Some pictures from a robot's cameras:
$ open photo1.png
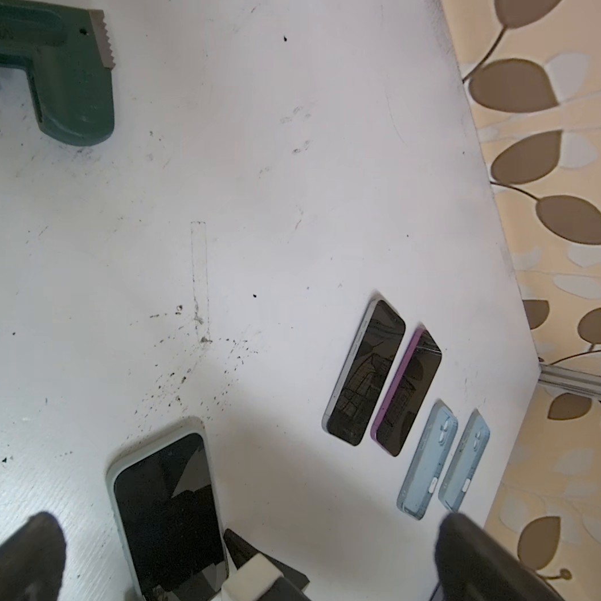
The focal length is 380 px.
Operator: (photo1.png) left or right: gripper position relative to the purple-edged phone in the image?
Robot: left
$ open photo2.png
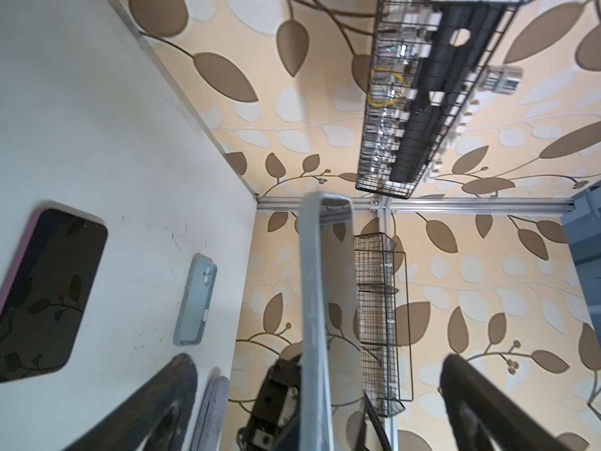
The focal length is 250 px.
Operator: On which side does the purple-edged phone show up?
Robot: left
